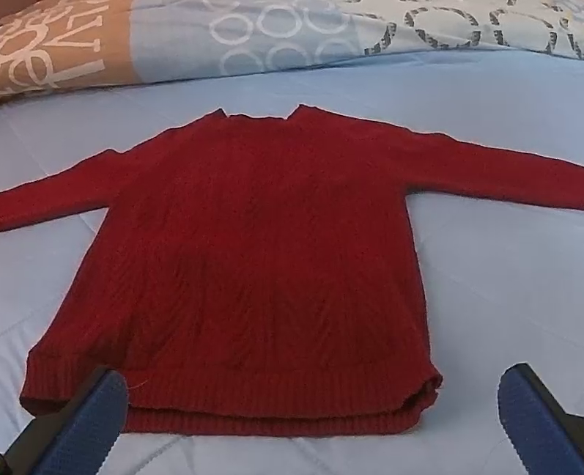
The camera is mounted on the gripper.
Which object has the greater depth, the patterned duvet roll seen at (308, 9) or the spot at pixel (79, 204)?
The patterned duvet roll seen at (308, 9).

Calculate the distance from the dark red knitted sweater seen at (248, 256) to the spot at pixel (291, 418).
8.0 inches.

Not the pixel distance, the real one: how far is the patterned duvet roll seen at (308, 9) from the spot at pixel (79, 204)?
24.3 inches.

